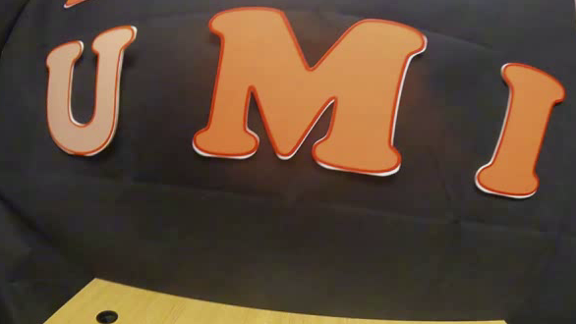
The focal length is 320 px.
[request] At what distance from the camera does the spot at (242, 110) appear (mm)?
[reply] 537 mm
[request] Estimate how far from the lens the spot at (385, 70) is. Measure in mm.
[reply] 485 mm
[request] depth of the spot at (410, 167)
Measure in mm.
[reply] 522 mm
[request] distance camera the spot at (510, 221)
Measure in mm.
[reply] 513 mm
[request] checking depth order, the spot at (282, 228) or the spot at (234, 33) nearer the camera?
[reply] the spot at (234, 33)
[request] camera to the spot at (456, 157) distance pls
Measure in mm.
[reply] 503 mm
